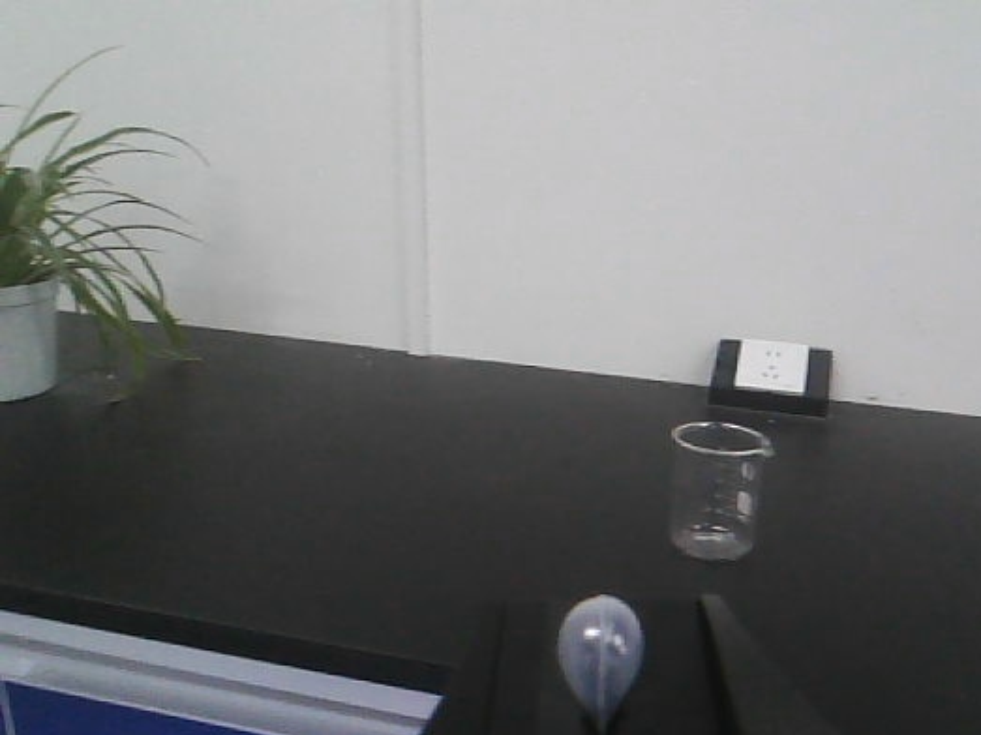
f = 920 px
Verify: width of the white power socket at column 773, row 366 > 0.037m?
Yes.
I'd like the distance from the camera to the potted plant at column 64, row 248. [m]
1.06m.
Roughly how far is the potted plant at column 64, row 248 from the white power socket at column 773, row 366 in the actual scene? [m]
0.85m.
